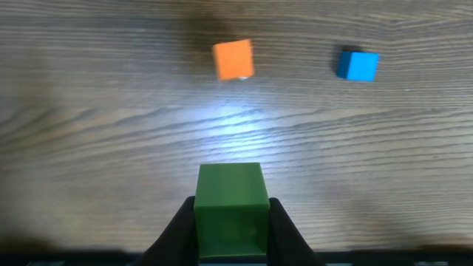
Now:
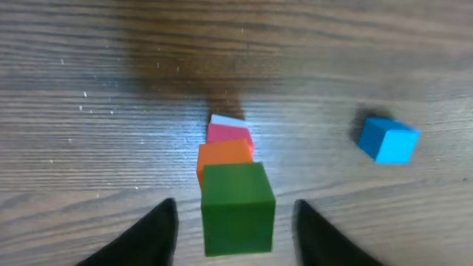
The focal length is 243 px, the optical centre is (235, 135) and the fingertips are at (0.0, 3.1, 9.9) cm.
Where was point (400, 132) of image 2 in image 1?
[362, 54]
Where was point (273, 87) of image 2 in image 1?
[270, 26]
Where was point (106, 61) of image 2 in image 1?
[156, 7]
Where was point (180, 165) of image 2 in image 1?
[202, 88]
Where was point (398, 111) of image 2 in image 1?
[366, 46]
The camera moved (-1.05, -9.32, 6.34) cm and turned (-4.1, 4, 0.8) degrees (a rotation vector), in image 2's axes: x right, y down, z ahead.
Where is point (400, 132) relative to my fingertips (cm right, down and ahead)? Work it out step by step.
In image 1: (362, 54)
Lens distortion: small
Without the rotation = (362, 54) rotated by (4.1, -4, -0.8) degrees = (343, 36)
Disparity in y = 36 - 132 = -96 px
Pixels from centre = 36 - 135 = -99 px
Depth = (focal length * move down - pixels from centre * move ahead) / disparity = (243 * (-9.32) - (-99) * 6.34) / (-96) = (-2264.76 - (-627.66)) / (-96) = -1637.1 / (-96) = 17.1 cm
Right of the camera ≈ 11.8 cm
Down from the camera ≈ -0.2 cm
From the fingertips = (right, down, depth) - fingertips = (11.8, -0.2, 17.1) - (0.0, 3.1, 9.9) = (11.8, -3.3, 7.2) cm
Between the fingers? no
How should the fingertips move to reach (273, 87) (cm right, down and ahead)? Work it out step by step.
In image 1: (270, 26)
Lens distortion: small
Without the rotation = (270, 26) rotated by (4.1, -4, -0.8) degrees = (252, 5)
Disparity in y = 5 - 87 = -82 px
Pixels from centre = 5 - 135 = -130 px
Depth = (focal length * move down - pixels from centre * move ahead) / disparity = (243 * (-9.32) - (-130) * 6.34) / (-82) = (-2264.76 - (-824.2)) / (-82) = -1440.56 / (-82) = 17.6 cm
Right of the camera = (x - centre x) * depth / focal length = (273 - 235) * 17.6 / 243 = 2.8 cm
Down from the camera = (y - centre y) * depth / focal length = (87 - 135) * 17.6 / 243 = -3.5 cm
From the fingertips = (right, down, depth) - fingertips = (2.8, -3.5, 17.6) - (0.0, 3.1, 9.9) = (2.8, -6.6, 7.7) cm
Between the fingers? no
